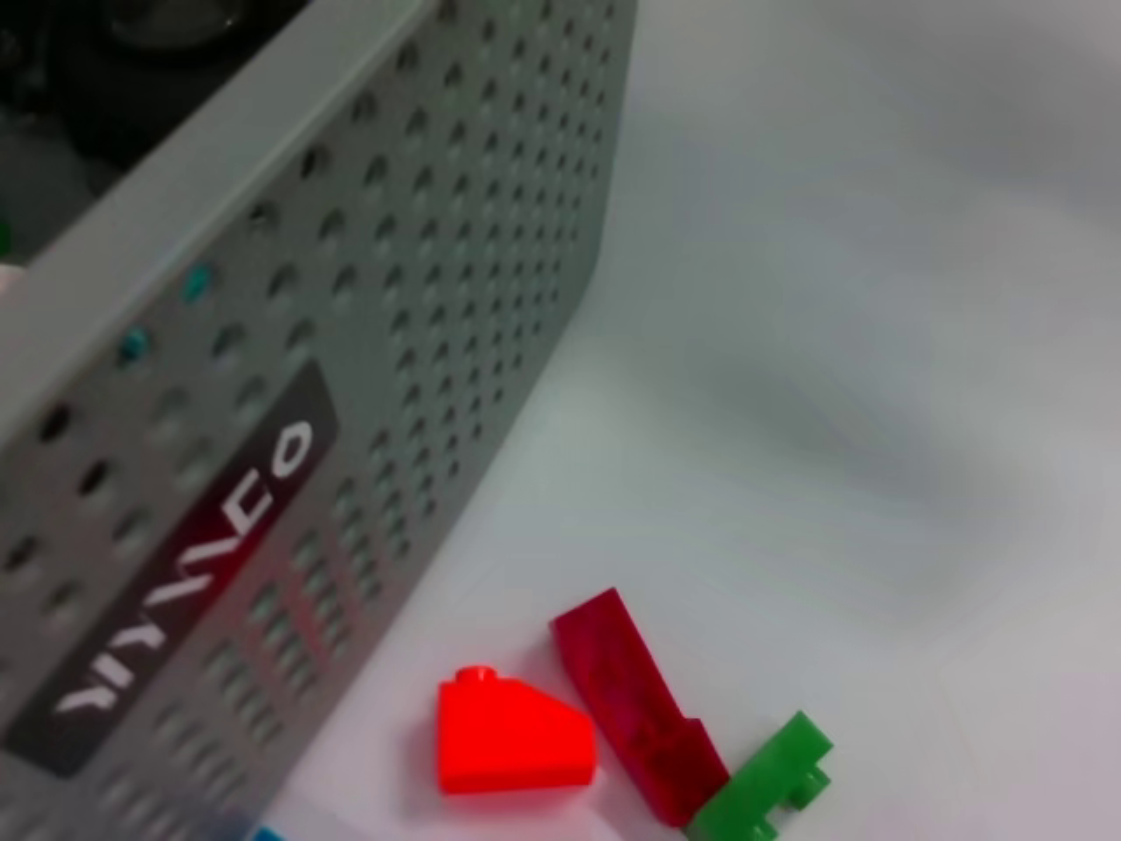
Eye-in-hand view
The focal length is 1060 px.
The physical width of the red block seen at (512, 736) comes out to 2 cm.
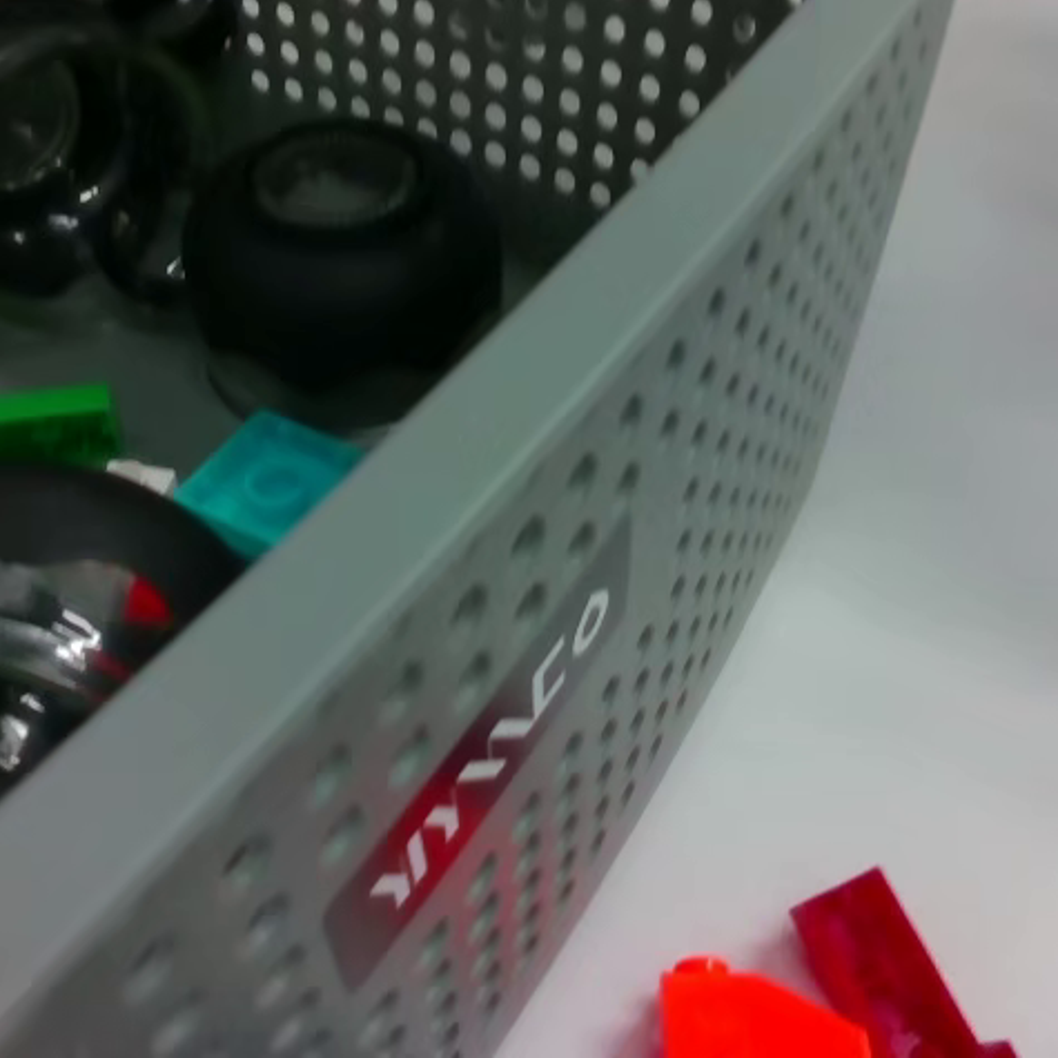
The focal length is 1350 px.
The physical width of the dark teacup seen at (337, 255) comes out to 7 cm.
